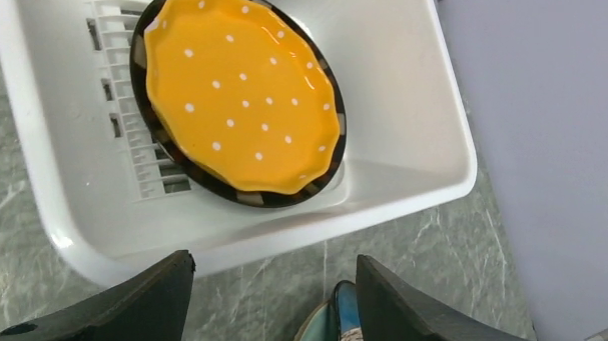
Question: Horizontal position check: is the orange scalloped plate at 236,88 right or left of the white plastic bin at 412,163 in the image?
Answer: Left

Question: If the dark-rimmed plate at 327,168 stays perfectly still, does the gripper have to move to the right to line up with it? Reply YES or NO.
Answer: YES

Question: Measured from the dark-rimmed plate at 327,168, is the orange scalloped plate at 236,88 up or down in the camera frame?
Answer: Up

